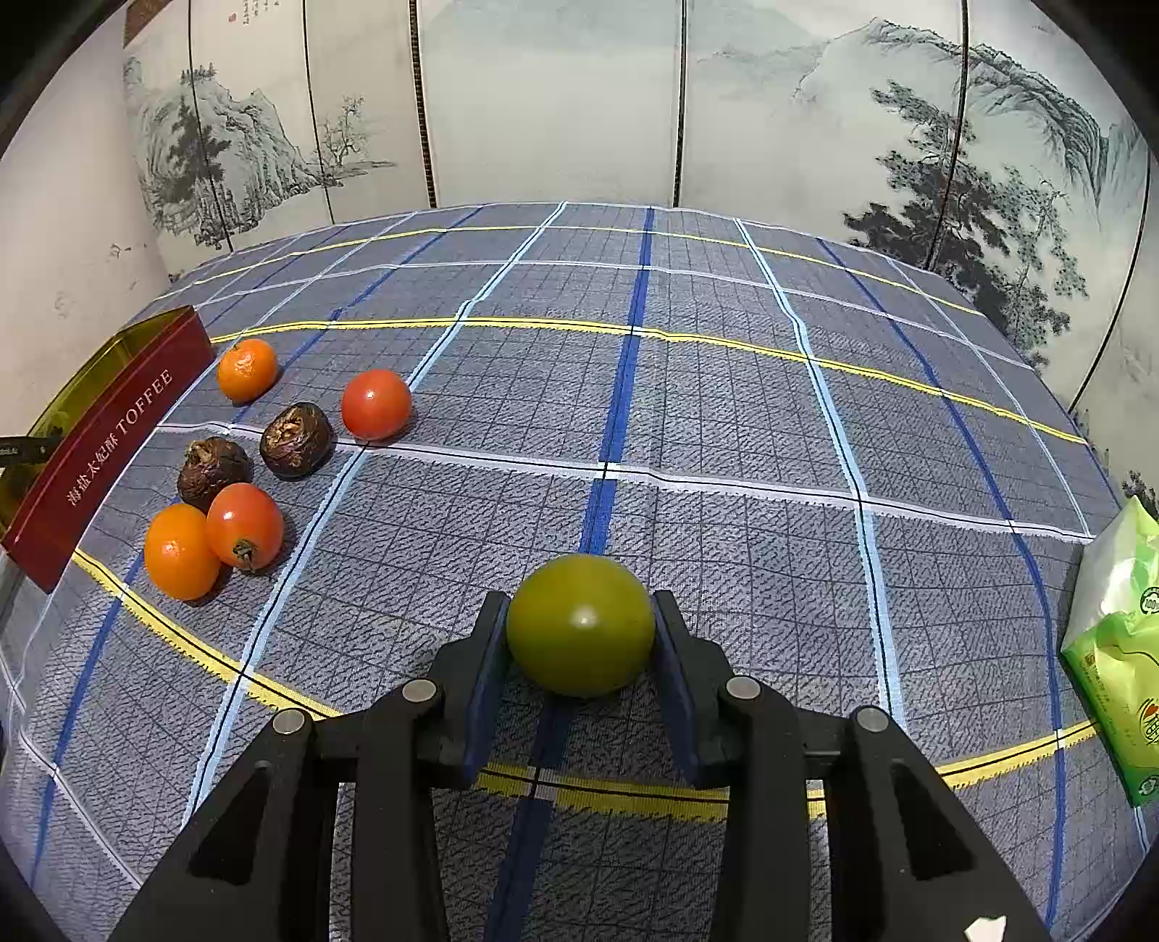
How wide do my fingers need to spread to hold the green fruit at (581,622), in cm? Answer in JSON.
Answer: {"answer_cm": 3.5}
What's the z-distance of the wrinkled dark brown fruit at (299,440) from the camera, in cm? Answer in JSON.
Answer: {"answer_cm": 16.0}
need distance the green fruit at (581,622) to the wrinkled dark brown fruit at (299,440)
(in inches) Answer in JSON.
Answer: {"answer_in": 5.7}
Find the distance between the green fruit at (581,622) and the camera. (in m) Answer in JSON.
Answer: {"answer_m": 0.093}
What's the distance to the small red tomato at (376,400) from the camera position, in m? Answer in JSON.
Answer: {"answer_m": 0.165}
